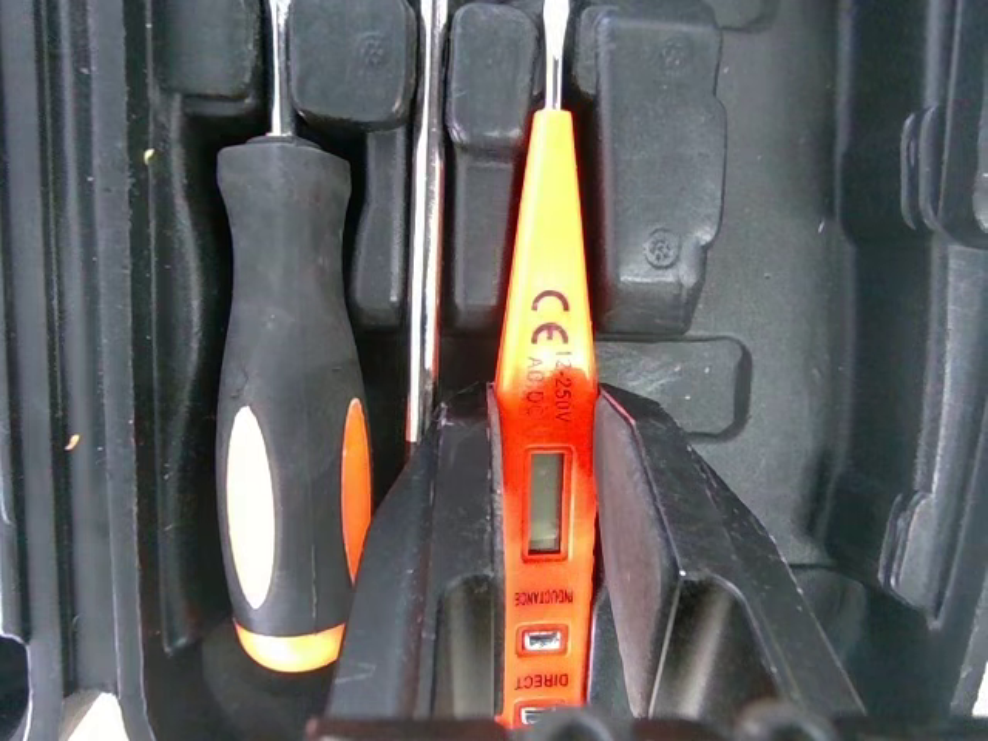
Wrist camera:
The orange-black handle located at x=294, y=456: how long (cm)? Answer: About 7.8cm.
